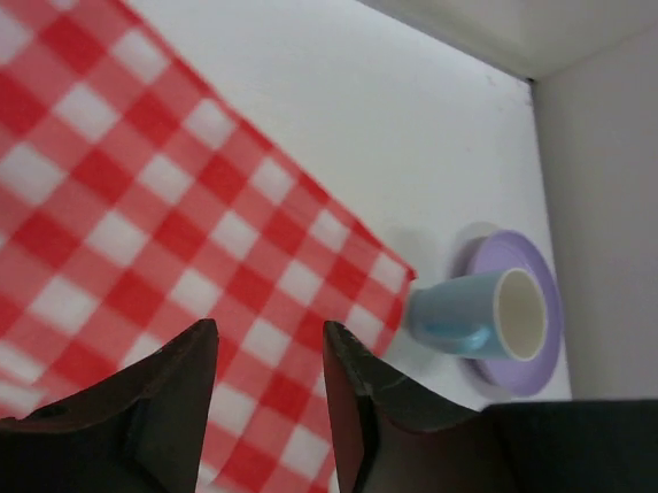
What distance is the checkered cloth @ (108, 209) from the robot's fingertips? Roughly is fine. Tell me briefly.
It measures 20 cm.
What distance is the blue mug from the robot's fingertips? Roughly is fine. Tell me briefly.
It measures 28 cm.
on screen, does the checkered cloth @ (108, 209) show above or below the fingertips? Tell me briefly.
In the image, the checkered cloth @ (108, 209) is above the fingertips.
